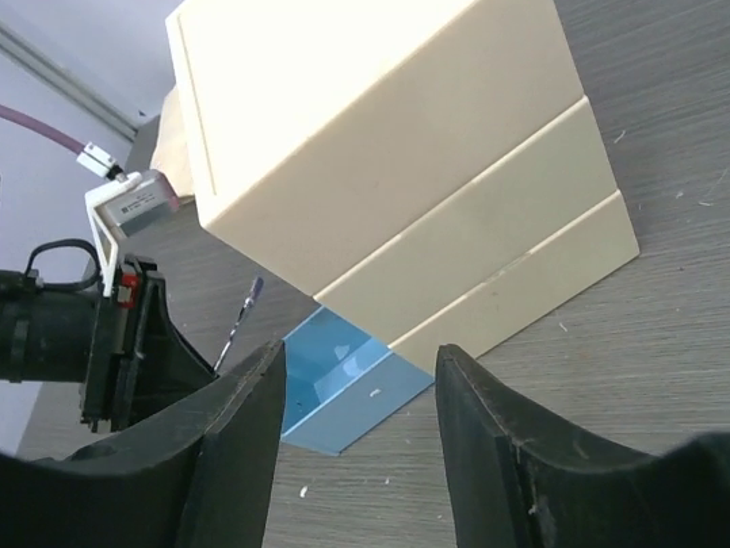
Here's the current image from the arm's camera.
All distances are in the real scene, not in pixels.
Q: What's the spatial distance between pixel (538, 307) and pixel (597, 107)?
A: 18.6 cm
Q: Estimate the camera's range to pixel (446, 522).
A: 35.4 cm
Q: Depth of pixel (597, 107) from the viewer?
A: 43.6 cm
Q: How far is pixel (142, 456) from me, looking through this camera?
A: 7.1 cm
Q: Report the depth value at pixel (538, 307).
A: 37.0 cm
